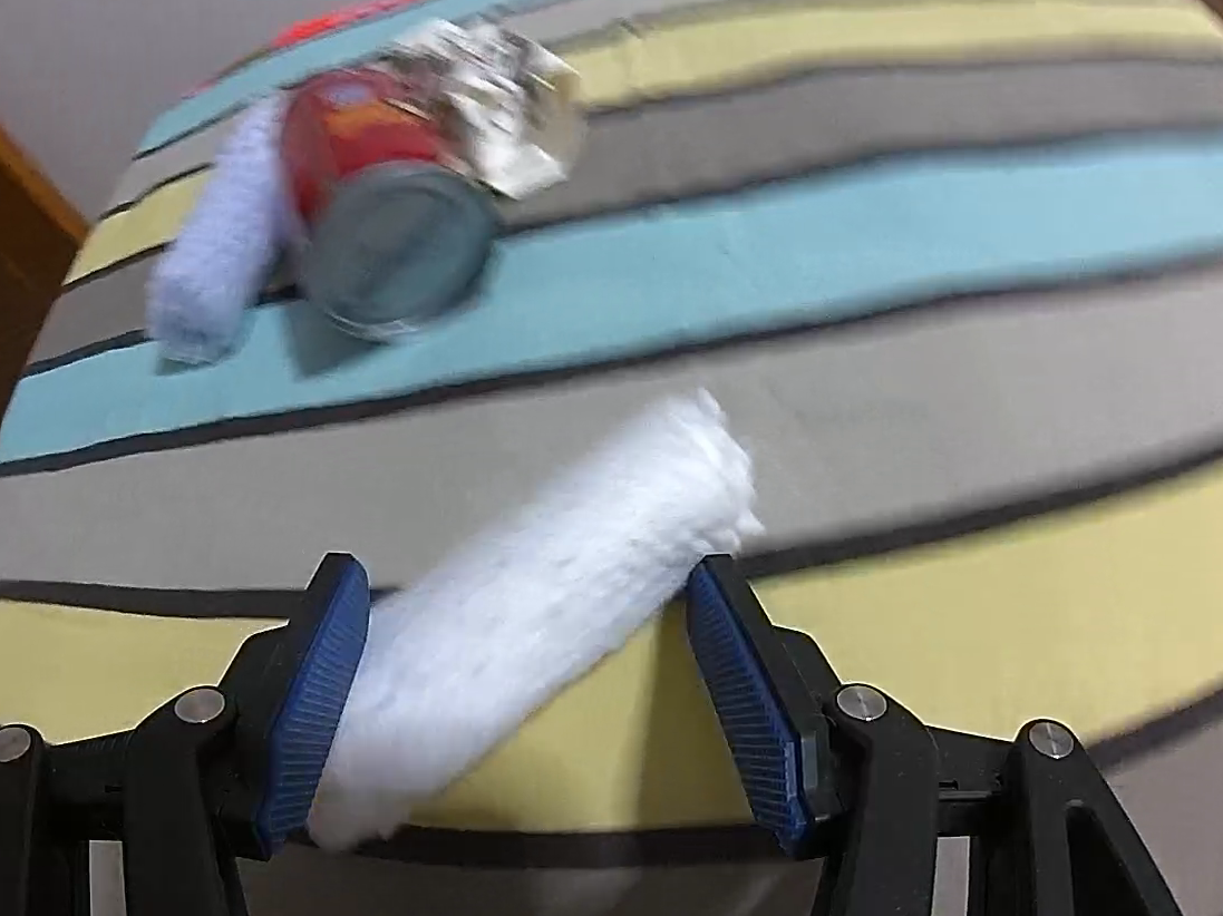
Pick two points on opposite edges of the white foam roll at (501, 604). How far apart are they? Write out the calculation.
Physical size ≈ 3.1 cm
Edges: (457, 550), (568, 686)
Apparent size = √((568 − 457)² + (686 − 550)²) = 176 px
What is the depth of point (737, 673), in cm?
8.7
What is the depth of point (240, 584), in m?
0.153
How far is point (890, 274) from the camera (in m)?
0.142
